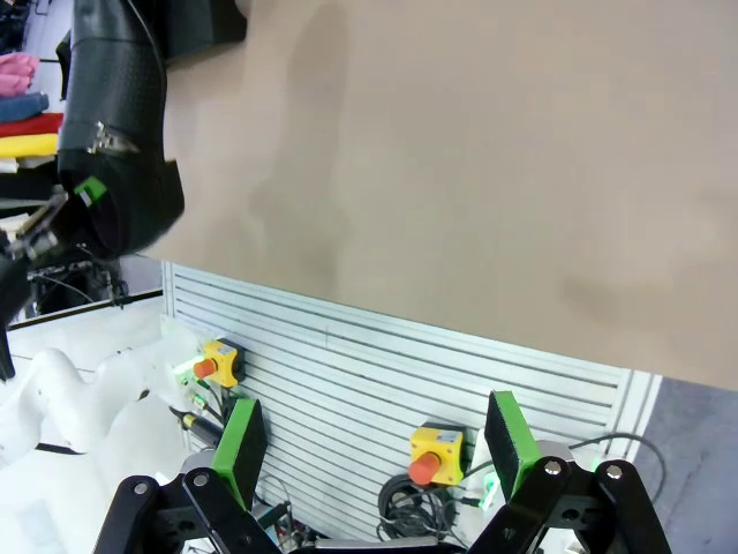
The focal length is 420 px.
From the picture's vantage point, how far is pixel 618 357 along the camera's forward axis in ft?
1.187

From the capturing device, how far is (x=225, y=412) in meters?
0.885

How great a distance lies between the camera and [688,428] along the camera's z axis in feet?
3.344

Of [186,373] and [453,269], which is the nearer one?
[453,269]

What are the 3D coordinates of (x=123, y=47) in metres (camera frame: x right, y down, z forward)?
(-0.207, -0.198, 0.267)

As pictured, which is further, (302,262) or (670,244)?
(302,262)

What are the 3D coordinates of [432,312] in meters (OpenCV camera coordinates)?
(0.069, 0.030, 0.460)

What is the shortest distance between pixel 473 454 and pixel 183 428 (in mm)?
799

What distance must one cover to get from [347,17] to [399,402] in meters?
0.571

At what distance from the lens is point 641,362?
1.145 ft

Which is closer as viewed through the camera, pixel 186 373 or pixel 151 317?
pixel 186 373

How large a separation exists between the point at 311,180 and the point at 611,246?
13.91 inches

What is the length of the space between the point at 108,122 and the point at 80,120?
0.093ft

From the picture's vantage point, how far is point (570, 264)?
1.224 feet

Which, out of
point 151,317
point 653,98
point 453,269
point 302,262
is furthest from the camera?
point 151,317

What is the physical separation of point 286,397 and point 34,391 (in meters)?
0.519

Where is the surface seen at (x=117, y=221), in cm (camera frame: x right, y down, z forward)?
(-22.1, -5.6, 31.6)

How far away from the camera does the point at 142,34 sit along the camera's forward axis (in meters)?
0.275

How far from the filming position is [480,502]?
22.11 inches

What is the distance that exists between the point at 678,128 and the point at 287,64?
0.467 meters

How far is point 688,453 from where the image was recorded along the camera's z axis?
1.021 meters

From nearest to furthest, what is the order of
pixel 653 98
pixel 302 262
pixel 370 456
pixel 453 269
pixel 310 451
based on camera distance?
1. pixel 653 98
2. pixel 453 269
3. pixel 302 262
4. pixel 370 456
5. pixel 310 451

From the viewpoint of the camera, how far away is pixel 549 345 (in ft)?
1.306
